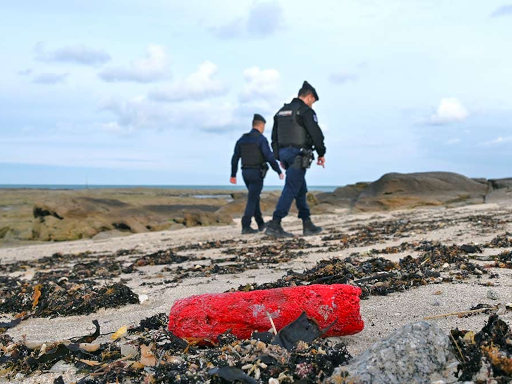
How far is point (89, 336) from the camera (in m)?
2.326
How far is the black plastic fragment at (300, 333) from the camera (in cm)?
202.1
